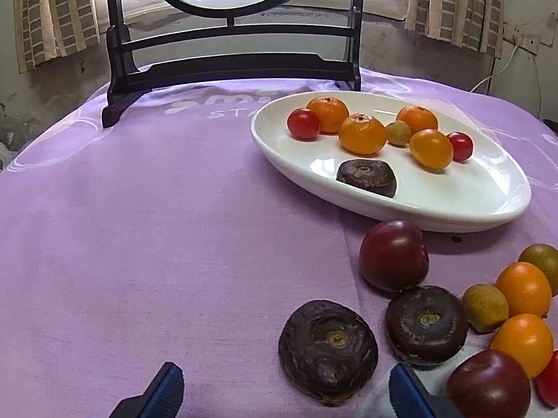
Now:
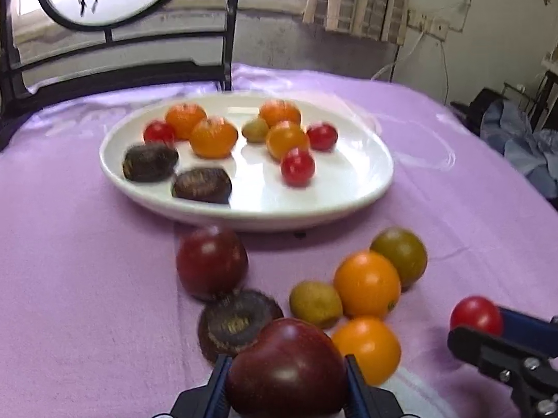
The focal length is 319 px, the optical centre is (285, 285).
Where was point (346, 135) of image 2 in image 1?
[480, 147]
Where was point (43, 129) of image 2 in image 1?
[161, 107]
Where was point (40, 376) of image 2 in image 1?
[193, 357]
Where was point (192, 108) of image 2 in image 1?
[336, 102]
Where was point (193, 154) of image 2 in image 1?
[341, 147]
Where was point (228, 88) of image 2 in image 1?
[357, 87]
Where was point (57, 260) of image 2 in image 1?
[208, 235]
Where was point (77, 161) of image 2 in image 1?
[211, 140]
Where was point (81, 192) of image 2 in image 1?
[223, 170]
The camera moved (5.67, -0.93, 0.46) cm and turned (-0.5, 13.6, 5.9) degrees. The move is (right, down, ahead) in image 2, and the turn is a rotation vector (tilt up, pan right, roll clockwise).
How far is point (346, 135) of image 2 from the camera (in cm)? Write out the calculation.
In image 1: (480, 147)
Lens distortion: too large to triangulate
Depth by eye ≈ 30.8 cm
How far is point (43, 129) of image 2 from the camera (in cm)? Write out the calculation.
In image 1: (161, 107)
Lens distortion: too large to triangulate
Depth by eye ≈ 30.1 cm
